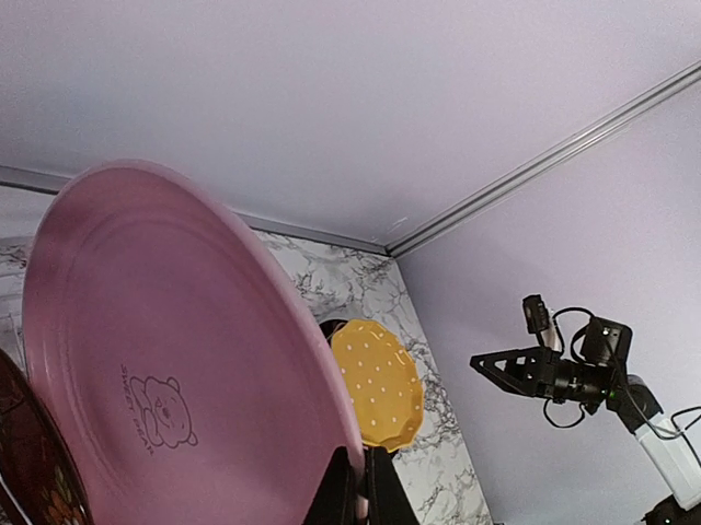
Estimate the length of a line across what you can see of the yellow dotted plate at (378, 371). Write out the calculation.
Physical span ≈ 19.5 cm
Edge pixels: (361, 320), (404, 447)
Span in pixels = √((404 − 361)² + (447 − 320)²) = 134 px
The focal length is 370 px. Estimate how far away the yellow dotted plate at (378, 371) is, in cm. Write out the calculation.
Distance from the camera = focal length × physical span / span in pixels = 370 × 19.5 / 134 = 53.8 cm
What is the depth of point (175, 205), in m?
0.108
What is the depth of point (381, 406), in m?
0.497
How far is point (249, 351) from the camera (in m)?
0.112
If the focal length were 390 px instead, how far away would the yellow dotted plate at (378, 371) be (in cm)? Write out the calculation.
Distance from the camera = focal length × physical span / span in pixels = 390 × 19.5 / 134 = 56.8 cm
